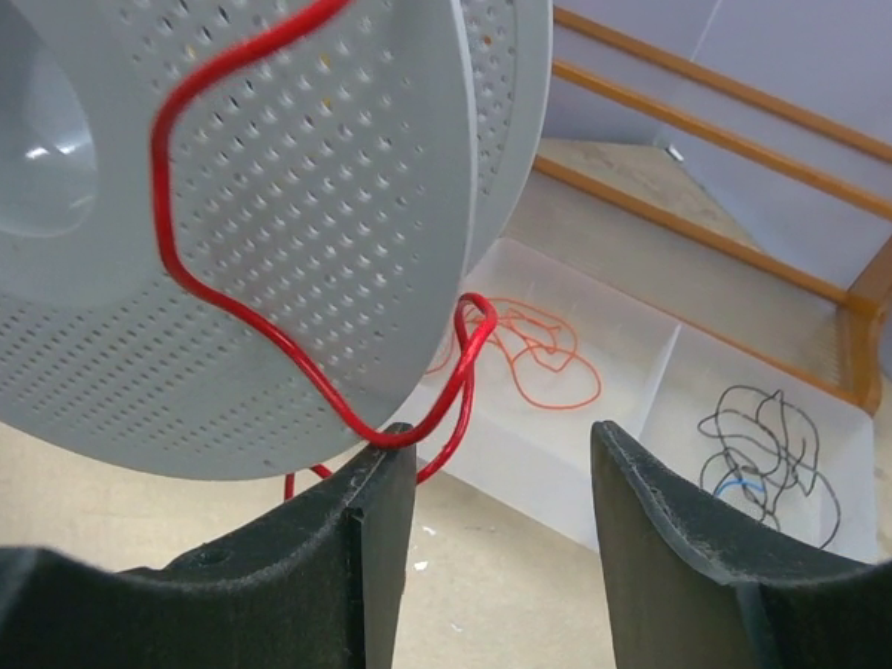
Distance the end effector must still advance to draw level with the perforated flange @ (30, 311)? Reply in plain English.
Answer:
The gripper's remaining advance to be level with the perforated flange @ (30, 311) is 2.1 centimeters.
Relative to the gripper, how far over to the left or right is the perforated flange @ (30, 311)? Reply in plain English.
Answer:
The off-center distance of the perforated flange @ (30, 311) from the gripper centerline is 10.9 centimeters left.
